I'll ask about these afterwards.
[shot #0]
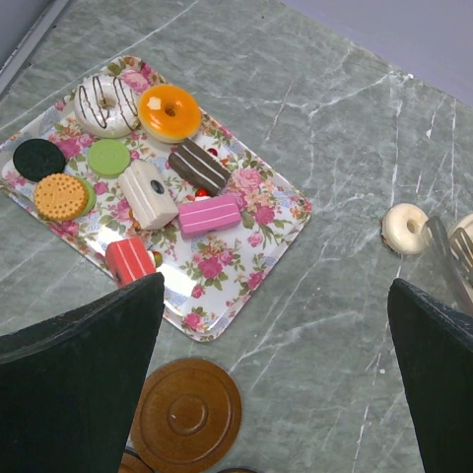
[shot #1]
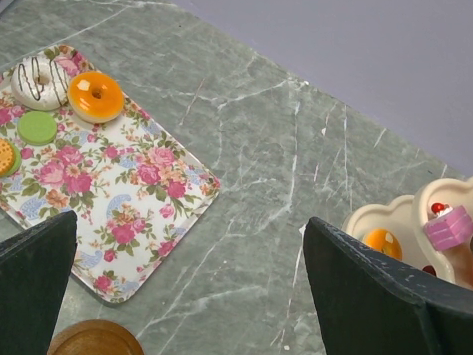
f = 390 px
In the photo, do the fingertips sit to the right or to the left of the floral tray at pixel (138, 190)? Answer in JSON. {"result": "right"}
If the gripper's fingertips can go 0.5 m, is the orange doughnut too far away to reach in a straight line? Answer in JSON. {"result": false}
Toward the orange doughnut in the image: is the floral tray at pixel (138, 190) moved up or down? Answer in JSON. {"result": "up"}
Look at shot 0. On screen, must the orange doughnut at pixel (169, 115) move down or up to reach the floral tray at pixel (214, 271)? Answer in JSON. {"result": "down"}
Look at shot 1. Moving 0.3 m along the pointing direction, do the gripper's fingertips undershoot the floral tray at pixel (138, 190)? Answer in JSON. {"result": false}
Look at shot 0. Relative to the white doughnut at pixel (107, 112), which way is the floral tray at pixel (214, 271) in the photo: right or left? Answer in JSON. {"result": "right"}
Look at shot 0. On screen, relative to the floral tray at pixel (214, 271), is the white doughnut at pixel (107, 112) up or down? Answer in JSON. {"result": "up"}
